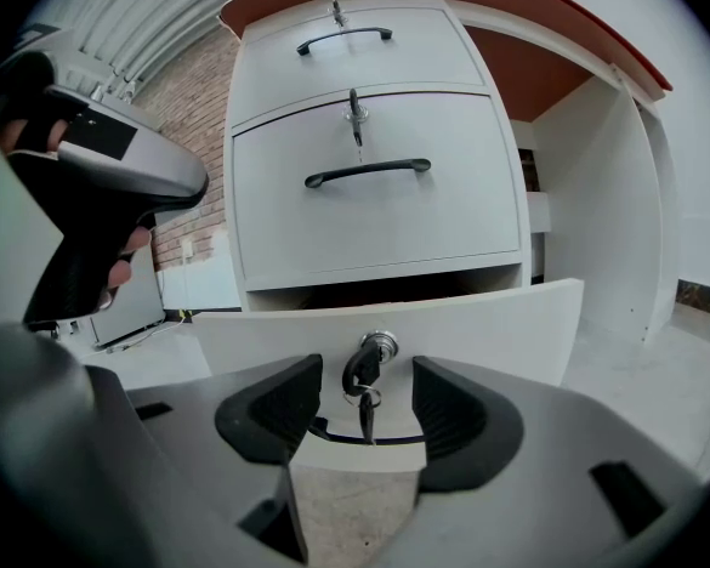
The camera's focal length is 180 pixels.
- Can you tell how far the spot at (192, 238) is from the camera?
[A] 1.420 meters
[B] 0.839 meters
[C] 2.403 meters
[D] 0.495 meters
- B
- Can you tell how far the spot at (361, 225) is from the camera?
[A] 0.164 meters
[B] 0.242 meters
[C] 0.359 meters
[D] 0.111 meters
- A
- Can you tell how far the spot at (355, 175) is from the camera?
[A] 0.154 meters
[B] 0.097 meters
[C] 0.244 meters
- A
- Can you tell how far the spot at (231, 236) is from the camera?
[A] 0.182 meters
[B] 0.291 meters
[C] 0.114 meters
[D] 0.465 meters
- A
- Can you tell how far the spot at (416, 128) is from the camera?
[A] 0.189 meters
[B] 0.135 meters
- B
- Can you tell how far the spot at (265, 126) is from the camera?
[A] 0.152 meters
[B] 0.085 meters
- A
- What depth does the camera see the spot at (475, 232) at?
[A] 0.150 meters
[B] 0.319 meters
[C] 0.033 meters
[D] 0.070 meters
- A
